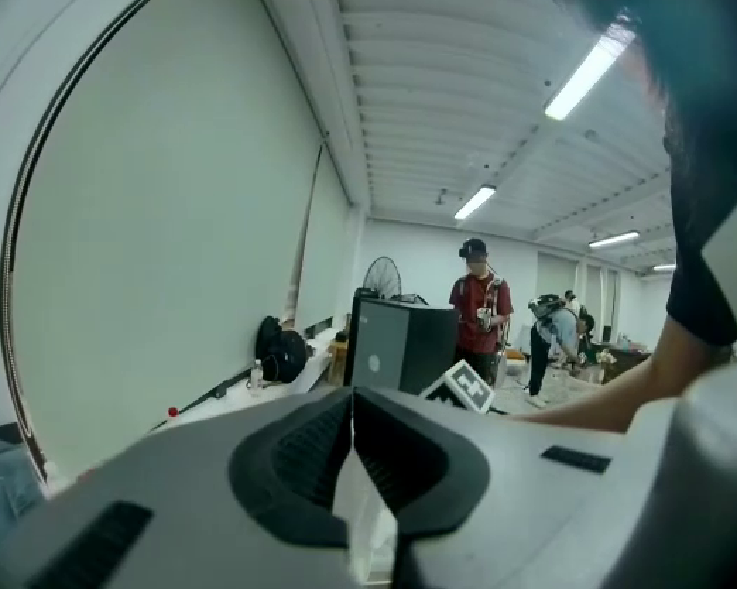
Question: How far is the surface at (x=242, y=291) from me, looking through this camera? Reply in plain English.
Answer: Around 108.2 centimetres.

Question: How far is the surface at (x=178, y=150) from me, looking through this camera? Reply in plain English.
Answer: Around 47.9 centimetres.

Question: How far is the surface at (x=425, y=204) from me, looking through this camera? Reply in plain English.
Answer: Around 374.6 centimetres.

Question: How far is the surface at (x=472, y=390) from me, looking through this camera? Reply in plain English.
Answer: Around 22.9 centimetres.

